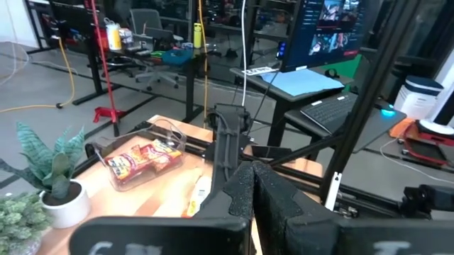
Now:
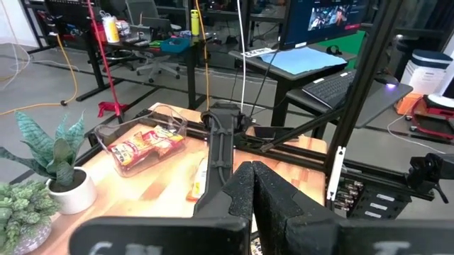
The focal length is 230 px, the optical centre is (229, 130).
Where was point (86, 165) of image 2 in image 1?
[81, 177]
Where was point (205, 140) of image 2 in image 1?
[202, 157]
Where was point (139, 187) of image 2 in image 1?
[134, 202]
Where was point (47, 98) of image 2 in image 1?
[43, 99]
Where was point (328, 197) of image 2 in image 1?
hidden
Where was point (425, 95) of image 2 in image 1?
[417, 120]
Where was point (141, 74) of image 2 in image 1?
[140, 81]
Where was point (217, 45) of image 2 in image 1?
[217, 57]
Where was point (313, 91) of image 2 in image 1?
[311, 113]
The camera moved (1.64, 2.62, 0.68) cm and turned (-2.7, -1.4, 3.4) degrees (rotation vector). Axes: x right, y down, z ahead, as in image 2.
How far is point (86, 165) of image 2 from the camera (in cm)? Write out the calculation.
In image 1: (81, 177)
Lens distortion: small
Without the rotation = (81, 177) rotated by (2.7, 1.4, -3.4) degrees = (93, 173)
Disparity in y = 173 - 165 = 8 px, too small to triangulate
Depth ~ 71.9 cm
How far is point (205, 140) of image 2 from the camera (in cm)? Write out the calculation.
In image 1: (202, 157)
Lens distortion: small
Without the rotation = (202, 157) rotated by (2.7, 1.4, -3.4) degrees = (209, 147)
Disparity in y = 147 - 140 = 7 px, too small to triangulate
Depth ~ 84.7 cm
